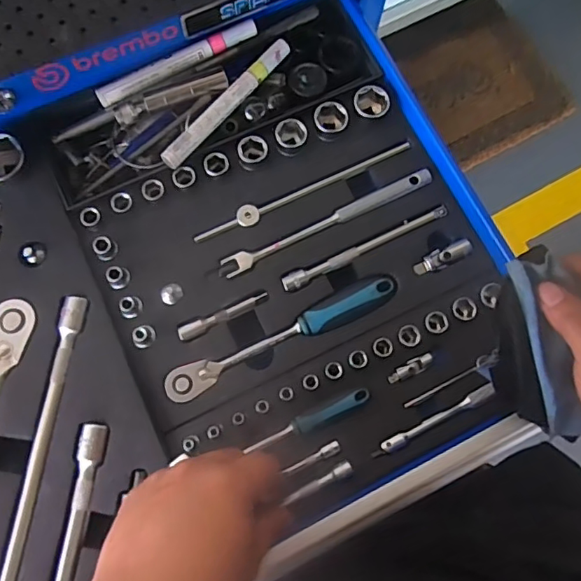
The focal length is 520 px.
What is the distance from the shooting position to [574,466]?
0.435 meters

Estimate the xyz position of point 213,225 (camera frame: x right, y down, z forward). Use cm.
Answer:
(-6.1, -5.2, 41.7)

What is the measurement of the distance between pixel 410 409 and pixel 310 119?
24.1cm

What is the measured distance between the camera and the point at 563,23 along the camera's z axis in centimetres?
172.8

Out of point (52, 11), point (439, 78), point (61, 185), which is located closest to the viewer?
point (52, 11)

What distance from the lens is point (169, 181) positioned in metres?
0.416

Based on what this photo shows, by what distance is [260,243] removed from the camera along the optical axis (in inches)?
16.35

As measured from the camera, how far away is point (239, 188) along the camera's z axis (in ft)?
1.385

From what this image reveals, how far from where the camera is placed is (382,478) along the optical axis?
380mm

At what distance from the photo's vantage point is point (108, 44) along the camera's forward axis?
0.378 meters

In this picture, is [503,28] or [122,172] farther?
[503,28]

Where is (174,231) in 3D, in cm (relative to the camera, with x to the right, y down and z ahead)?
(-9.2, -4.7, 41.6)

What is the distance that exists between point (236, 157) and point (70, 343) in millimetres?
192

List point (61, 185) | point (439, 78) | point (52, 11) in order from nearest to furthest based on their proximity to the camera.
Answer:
point (52, 11) → point (61, 185) → point (439, 78)

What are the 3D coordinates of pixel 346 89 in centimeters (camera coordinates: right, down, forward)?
(4.5, -16.3, 42.4)

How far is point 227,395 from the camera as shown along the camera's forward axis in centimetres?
38.9

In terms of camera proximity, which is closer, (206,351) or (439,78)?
(206,351)

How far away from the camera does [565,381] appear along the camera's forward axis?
321 mm

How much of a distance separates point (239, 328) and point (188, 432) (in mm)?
85

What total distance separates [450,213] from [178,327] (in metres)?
0.235

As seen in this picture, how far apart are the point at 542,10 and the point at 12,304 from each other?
6.468ft

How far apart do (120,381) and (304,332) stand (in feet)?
0.460

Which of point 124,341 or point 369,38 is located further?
point 369,38
